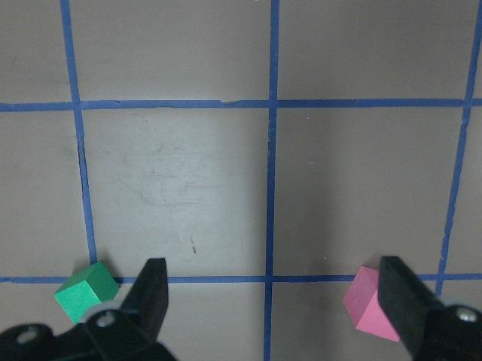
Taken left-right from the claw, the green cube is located 8 in to the left.
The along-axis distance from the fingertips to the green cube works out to 10 in.
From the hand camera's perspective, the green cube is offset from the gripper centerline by 6 in down.
